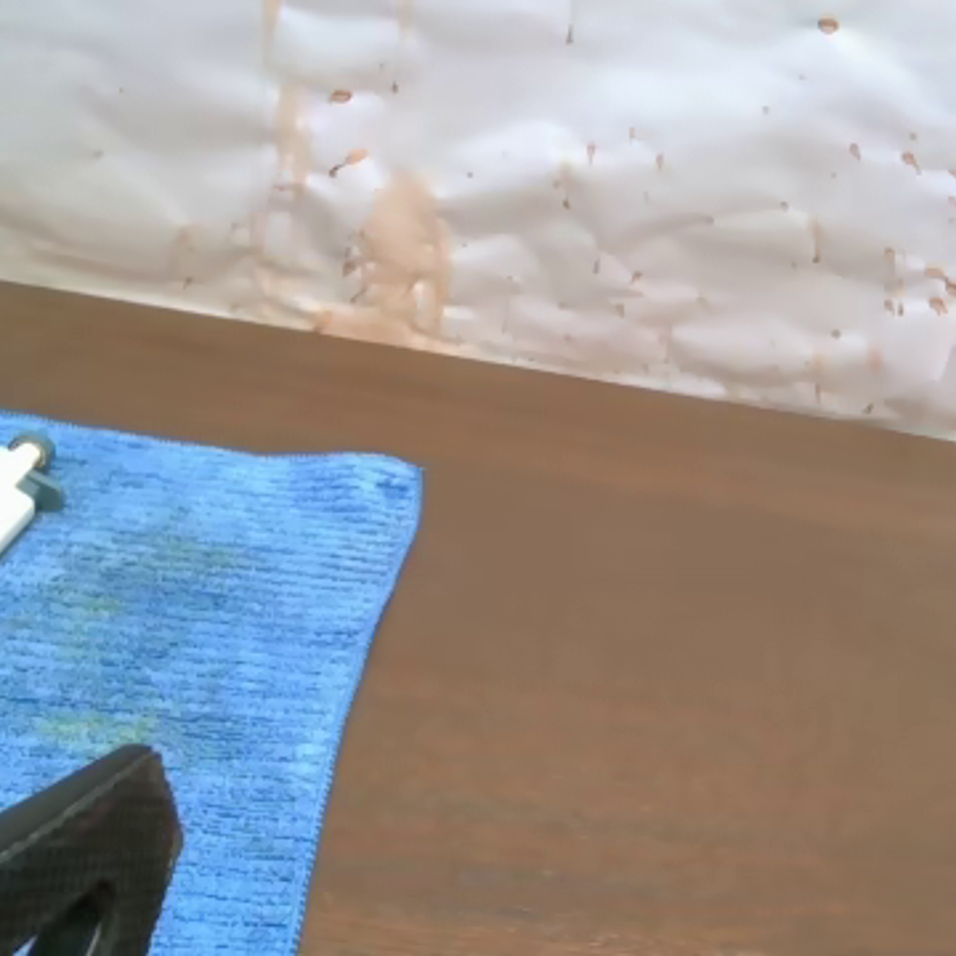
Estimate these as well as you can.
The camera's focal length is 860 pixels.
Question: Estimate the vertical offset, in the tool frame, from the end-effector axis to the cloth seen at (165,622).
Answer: down: 4.9 inches

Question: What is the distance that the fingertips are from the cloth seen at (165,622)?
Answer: 11.3 inches

